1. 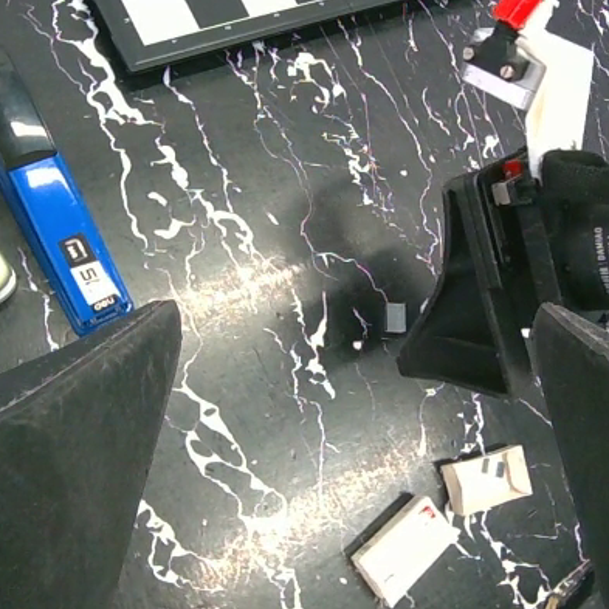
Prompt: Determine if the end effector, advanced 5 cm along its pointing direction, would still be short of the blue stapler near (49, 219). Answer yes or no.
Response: Yes.

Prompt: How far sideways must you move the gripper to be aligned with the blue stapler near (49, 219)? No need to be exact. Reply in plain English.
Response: The lateral move that lines the hand up with the blue stapler near (49, 219) is 15 cm to the left.

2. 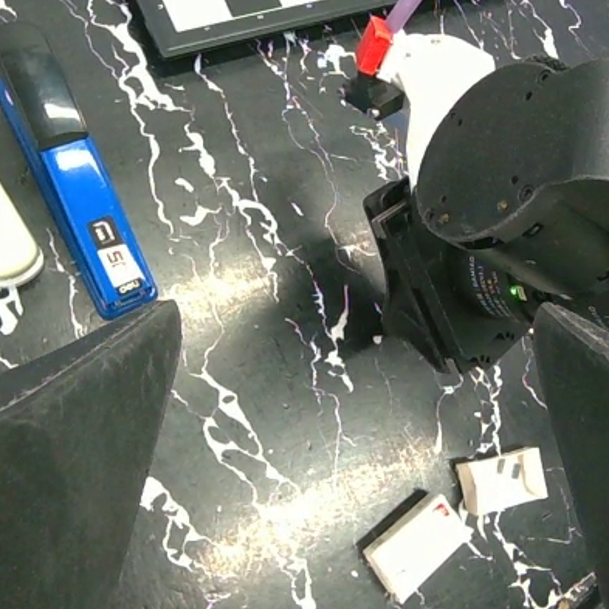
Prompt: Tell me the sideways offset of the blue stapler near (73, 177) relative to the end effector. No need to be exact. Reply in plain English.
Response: The off-center distance of the blue stapler near (73, 177) from the gripper centerline is 14 cm to the left.

